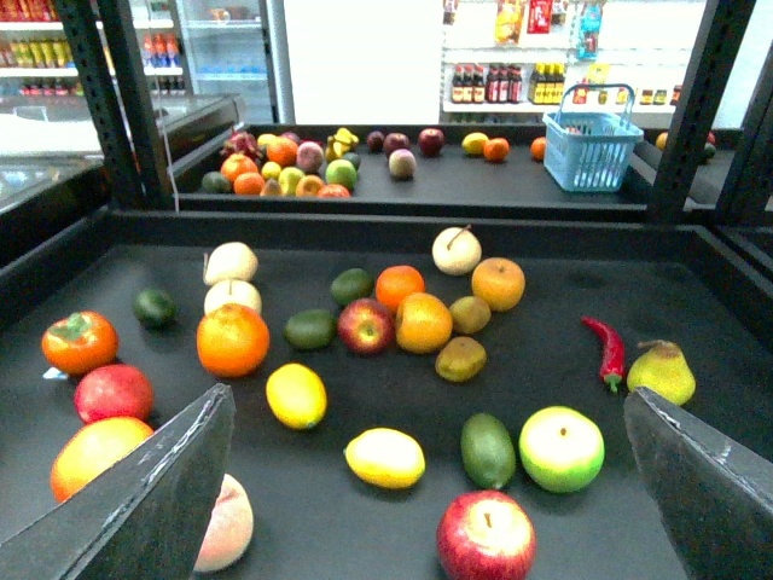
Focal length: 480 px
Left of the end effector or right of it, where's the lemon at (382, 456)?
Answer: Left
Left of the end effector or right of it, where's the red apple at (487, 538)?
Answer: Right
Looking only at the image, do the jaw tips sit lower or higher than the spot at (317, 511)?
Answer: Higher
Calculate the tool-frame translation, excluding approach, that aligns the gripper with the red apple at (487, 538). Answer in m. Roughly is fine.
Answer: Right 0.08 m, down 0.31 m
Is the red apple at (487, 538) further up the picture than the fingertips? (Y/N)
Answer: N
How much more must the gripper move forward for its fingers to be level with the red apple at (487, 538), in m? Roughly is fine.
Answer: 0.17 m
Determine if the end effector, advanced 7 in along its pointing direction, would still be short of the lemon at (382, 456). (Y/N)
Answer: Y
